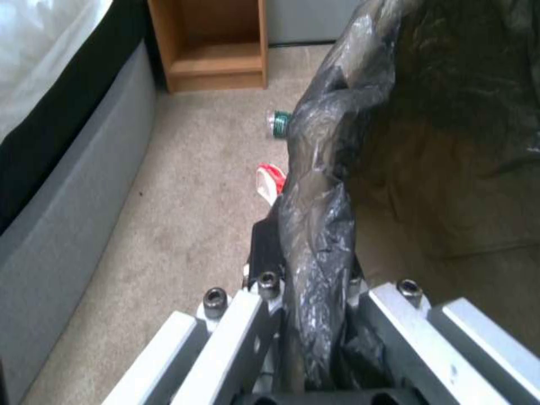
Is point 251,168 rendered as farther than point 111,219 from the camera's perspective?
Yes

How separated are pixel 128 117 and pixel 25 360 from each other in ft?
1.692

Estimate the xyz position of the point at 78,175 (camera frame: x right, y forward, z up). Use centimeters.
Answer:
(-43.3, 62.9, 5.1)

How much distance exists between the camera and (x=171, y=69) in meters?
1.136

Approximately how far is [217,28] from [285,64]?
0.347 meters

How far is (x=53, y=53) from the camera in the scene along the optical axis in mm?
532

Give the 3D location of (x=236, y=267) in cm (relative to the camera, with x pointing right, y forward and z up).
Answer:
(-8.1, 69.1, -11.4)

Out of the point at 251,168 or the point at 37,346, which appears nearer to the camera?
the point at 37,346

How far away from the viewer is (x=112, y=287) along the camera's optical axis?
68.2 cm

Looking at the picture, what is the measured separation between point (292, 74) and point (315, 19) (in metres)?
0.266

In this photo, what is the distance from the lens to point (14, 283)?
0.489m

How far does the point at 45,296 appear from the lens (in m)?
0.554

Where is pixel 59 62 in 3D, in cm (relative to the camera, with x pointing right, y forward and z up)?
(-42.6, 56.2, 21.8)

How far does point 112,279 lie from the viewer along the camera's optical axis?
2.276 ft

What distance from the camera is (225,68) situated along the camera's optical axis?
1132 mm

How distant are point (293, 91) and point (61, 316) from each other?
91.8 cm

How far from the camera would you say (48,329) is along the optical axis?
0.569m

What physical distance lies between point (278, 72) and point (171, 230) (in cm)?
73.1

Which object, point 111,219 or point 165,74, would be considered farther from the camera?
point 165,74

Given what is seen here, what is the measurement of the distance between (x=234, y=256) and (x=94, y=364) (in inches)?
13.52

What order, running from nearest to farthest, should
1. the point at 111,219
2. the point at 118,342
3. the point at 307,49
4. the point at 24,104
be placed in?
the point at 24,104, the point at 118,342, the point at 111,219, the point at 307,49

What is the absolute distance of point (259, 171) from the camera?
0.809 m

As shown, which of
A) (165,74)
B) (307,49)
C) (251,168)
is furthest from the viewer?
(307,49)
